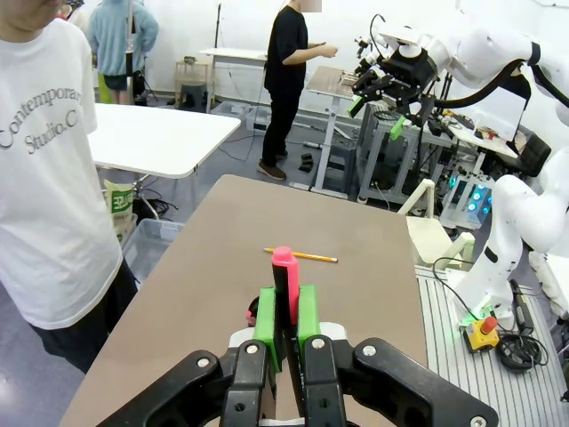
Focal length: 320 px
Prompt: Along the viewing direction, how far away is the spot at (370, 294)? Roughly is fine.
Response: 0.70 metres from the camera.

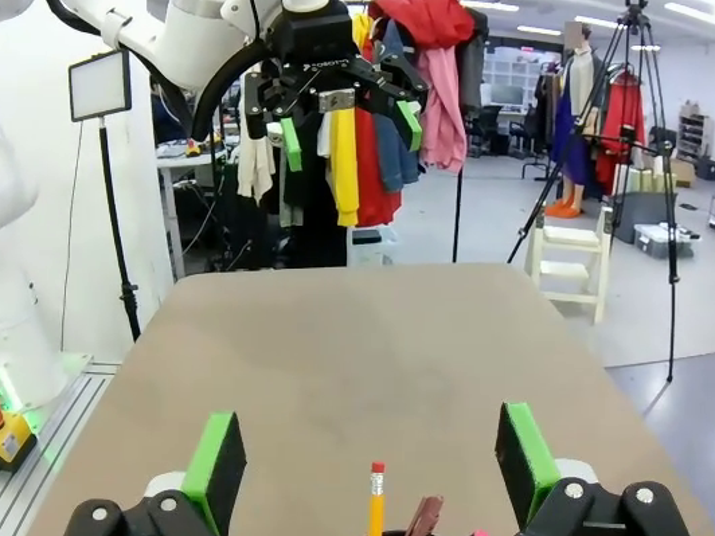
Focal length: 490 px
Prompt: Along the viewing direction, how far away is the spot at (608, 102)? Roughly is fine.
Response: 3.76 metres from the camera.

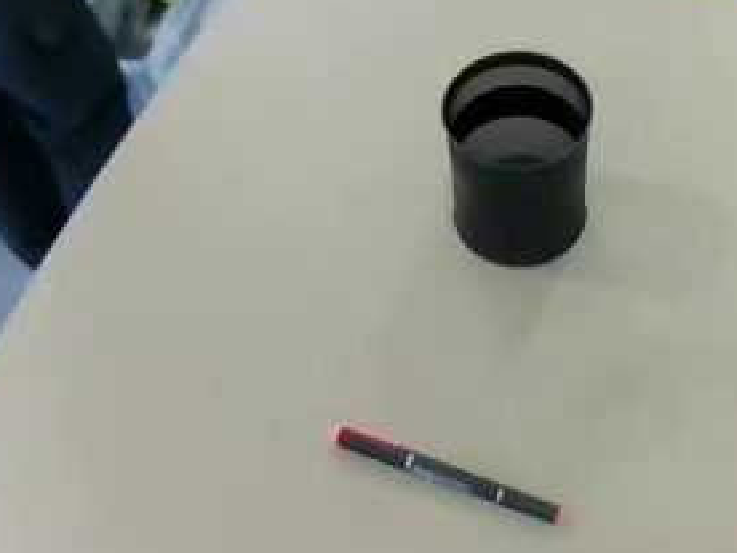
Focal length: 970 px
Prompt: Along the viewing direction, how far away is the spot at (110, 124)? Roughly is fine.
Response: 1.35 metres from the camera.

